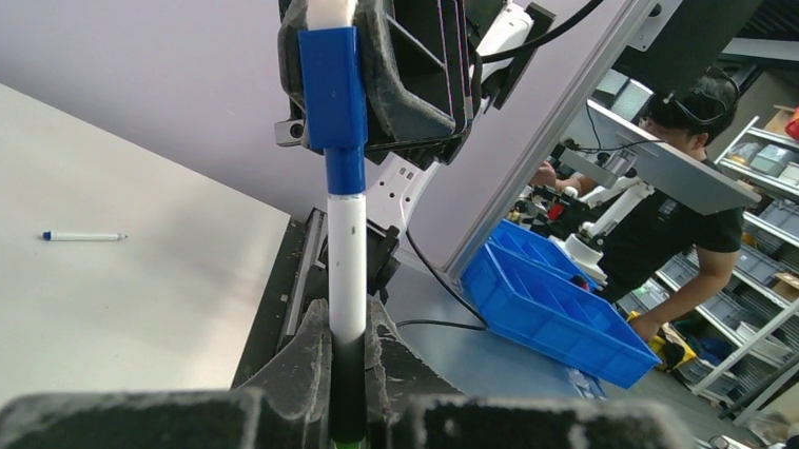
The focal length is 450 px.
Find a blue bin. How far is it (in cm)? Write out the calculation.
Position in the image: (541, 311)
Opposite edges: (465, 273), (651, 367)
Span in pixels = sqrt((651 - 465)^2 + (367 - 273)^2) = 208 px
True span ≈ 36.6 cm
Distance from the camera = focal length * true span / span in pixels = 450 * 36.6 / 208 = 79.2 cm
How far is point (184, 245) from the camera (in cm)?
58.5
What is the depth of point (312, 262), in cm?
68.0
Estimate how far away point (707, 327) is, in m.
4.223
